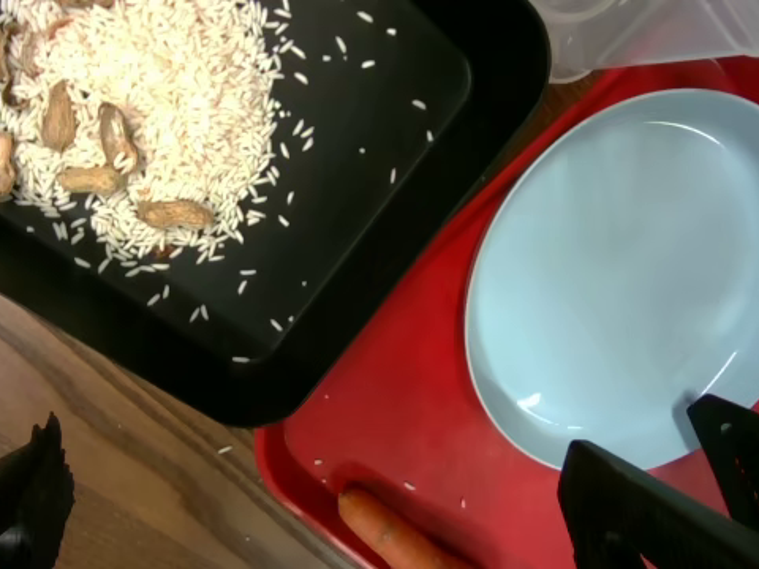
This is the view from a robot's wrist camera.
* **lateral correction for the plate at x=647, y=277:** right
* **lateral correction for the red tray at x=389, y=427:** right
* **tool tip to the red tray at x=389, y=427 along axis:** 0.128 m
* **jaw tips to the plate at x=647, y=277 forward along the gripper's pointing direction:** 0.161 m
